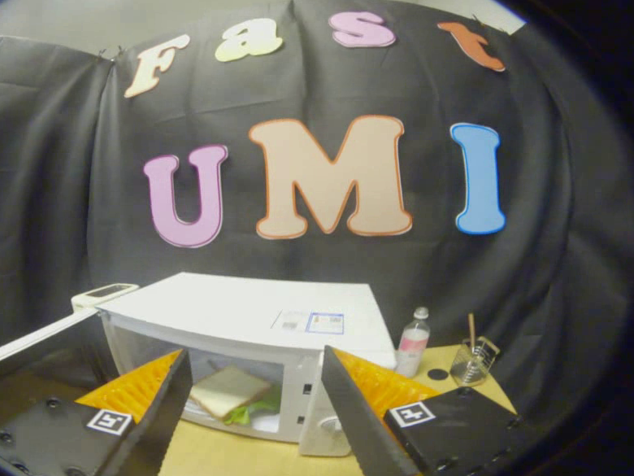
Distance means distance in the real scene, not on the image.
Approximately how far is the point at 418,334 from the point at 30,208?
1186mm

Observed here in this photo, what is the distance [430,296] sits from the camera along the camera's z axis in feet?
2.034

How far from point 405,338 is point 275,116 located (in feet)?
2.209

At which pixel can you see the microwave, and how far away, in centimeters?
[250, 315], 33.1 centimeters

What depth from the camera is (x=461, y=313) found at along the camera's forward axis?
61.8cm

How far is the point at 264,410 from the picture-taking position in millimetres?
344

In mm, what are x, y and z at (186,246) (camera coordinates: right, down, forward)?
(-358, 28, 657)

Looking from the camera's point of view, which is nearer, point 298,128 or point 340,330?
point 340,330

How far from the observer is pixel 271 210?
62.7cm

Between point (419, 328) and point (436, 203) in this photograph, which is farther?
point (436, 203)

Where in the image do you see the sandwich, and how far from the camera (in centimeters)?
(226, 390), 36.6 centimeters

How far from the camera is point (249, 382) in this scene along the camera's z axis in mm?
404

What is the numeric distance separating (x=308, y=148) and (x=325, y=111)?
0.125 m

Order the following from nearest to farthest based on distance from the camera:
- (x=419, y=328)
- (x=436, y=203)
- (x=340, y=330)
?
(x=340, y=330) < (x=419, y=328) < (x=436, y=203)

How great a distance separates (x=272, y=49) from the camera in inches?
23.38

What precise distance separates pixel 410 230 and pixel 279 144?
395mm

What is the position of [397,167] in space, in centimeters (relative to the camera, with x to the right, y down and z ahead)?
(20.0, -18.8, 59.0)

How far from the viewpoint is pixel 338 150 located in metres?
0.601

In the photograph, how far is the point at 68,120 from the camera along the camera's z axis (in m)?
0.563
